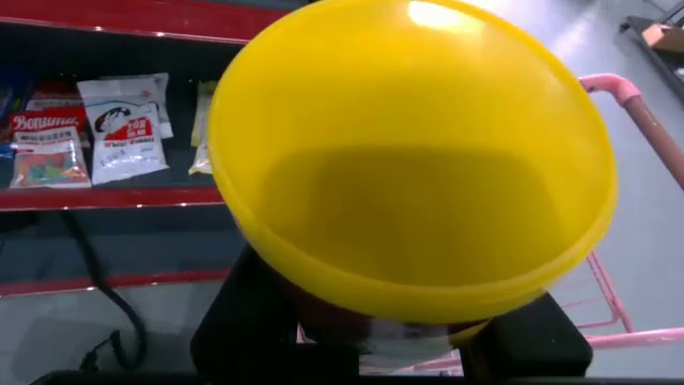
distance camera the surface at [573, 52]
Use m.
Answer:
The camera is 2.374 m from the surface at [573, 52].
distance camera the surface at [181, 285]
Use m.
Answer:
The camera is 1.068 m from the surface at [181, 285].
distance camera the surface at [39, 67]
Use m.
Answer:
The camera is 0.756 m from the surface at [39, 67].
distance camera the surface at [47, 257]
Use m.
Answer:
The camera is 0.960 m from the surface at [47, 257].
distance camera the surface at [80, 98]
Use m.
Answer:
The camera is 0.731 m from the surface at [80, 98].
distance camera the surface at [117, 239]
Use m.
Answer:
The camera is 1.011 m from the surface at [117, 239].
